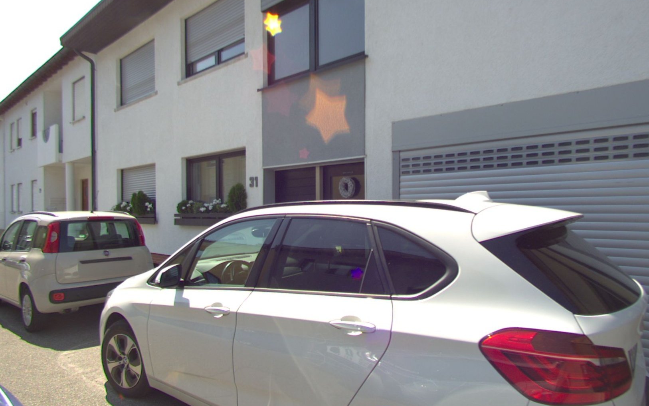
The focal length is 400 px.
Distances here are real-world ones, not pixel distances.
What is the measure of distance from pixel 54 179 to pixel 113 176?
6.99 m

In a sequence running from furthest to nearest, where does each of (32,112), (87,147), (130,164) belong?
(32,112) > (87,147) > (130,164)

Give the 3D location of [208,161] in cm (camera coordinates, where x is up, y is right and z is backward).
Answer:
(84, -238, -824)

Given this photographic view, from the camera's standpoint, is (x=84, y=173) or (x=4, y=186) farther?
(x=4, y=186)

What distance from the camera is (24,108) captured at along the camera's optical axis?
56.7 ft

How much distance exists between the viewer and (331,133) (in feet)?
18.3

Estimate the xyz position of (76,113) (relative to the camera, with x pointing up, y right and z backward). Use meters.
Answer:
(2.81, -8.01, -12.95)

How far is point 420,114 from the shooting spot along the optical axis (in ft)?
15.4

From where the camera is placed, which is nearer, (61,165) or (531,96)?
(531,96)

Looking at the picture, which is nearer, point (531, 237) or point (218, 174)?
point (531, 237)

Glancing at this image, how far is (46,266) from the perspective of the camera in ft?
16.5

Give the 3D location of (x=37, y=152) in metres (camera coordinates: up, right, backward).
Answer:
(1.84, -10.85, -15.17)

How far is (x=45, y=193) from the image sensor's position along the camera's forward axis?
15.4m

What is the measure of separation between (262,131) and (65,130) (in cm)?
1328

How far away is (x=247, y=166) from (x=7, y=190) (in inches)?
744

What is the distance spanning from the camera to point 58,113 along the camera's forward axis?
15739mm

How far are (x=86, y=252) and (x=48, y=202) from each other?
41.5 ft

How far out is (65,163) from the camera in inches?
535

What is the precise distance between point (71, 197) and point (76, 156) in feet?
5.51

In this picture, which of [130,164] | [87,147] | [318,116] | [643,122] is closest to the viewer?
[643,122]

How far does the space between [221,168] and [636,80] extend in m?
6.34

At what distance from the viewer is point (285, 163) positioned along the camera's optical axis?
623 cm

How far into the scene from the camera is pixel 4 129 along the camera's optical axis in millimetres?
19966
